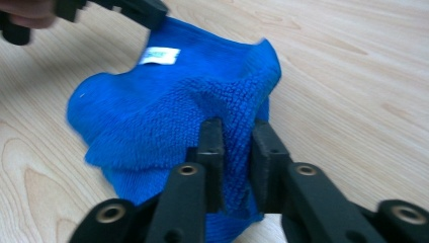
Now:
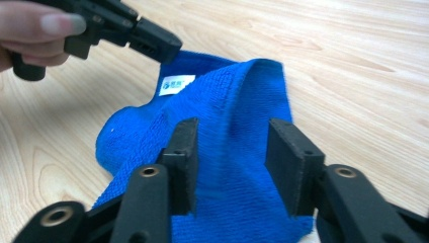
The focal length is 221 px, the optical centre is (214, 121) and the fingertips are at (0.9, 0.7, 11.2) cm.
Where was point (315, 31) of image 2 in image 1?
[296, 9]
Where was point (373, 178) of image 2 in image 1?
[329, 159]
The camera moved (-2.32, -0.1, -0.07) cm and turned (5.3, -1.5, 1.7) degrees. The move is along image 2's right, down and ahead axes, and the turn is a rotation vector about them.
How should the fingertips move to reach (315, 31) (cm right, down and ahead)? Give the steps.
In image 1: (296, 9)
Lens distortion: small
Without the rotation = (296, 9) rotated by (-5.3, 1.5, -1.7) degrees = (296, 30)
Shift in x = 296 - 315 = -19 px
Pixels from centre = 296 - 214 = 82 px
Depth = (focal length · move right - pixels from centre · move ahead) / shift = (221 · (-2.32) - 82 · (-0.07)) / (-19) = (-512.72 - (-5.74)) / (-19) = -506.98 / (-19) = 26.7 cm
Right of the camera ≈ 12.4 cm
Down from the camera ≈ -10.9 cm
Offset = (right, down, depth) - fingertips = (12.4, -10.9, 26.7) - (0.9, 0.7, 11.2) = (11.5, -11.6, 15.5) cm
If I closed now, would that point be between the fingertips? no
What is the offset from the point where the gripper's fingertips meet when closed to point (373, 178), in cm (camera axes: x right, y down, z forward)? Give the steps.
In image 1: (329, 159)
Lens distortion: small
Without the rotation = (329, 159) rotated by (-5.3, 1.5, -1.7) degrees = (340, 177)
Shift in x = 340 - 373 = -33 px
Pixels from centre = 340 - 214 = 126 px
Depth = (focal length · move right - pixels from centre · move ahead) / shift = (221 · (-2.32) - 126 · (-0.07)) / (-33) = (-512.72 - (-8.82)) / (-33) = -503.9 / (-33) = 15.3 cm
Right of the camera ≈ 11.2 cm
Down from the camera ≈ 4.0 cm
Offset = (right, down, depth) - fingertips = (11.2, 4.0, 15.3) - (0.9, 0.7, 11.2) = (10.3, 3.3, 4.1) cm
If I closed now, would that point be between the fingertips? no
